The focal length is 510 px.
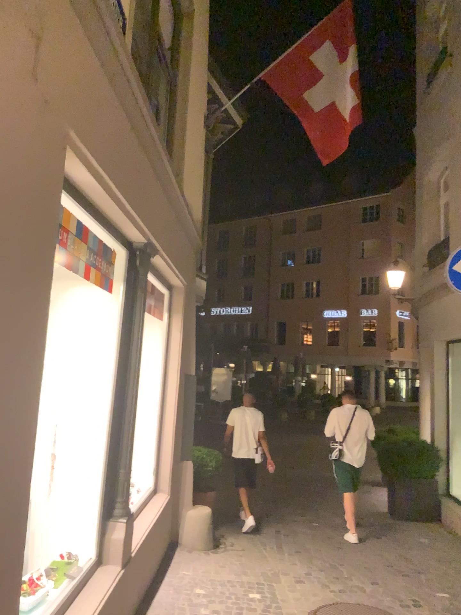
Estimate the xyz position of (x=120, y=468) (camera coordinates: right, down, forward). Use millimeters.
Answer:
(-780, 1194, 3660)

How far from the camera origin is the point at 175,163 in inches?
172

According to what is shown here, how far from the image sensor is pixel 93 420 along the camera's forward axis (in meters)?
3.57

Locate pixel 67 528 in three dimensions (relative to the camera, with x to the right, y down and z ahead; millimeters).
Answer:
(-1101, 1543, 3484)

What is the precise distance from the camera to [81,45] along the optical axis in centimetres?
208

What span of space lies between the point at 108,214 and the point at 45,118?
118cm

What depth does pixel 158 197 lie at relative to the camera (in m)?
3.80

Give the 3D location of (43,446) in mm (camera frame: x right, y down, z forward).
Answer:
(-1279, 1002, 3527)

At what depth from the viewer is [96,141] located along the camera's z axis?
96.0 inches

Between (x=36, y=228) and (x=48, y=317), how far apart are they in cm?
202

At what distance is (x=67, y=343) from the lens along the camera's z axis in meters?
3.64

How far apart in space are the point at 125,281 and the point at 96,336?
458 millimetres

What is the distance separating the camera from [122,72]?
257 cm

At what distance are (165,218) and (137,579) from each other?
282 centimetres

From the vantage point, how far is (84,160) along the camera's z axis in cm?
229

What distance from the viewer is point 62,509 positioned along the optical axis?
3504 millimetres
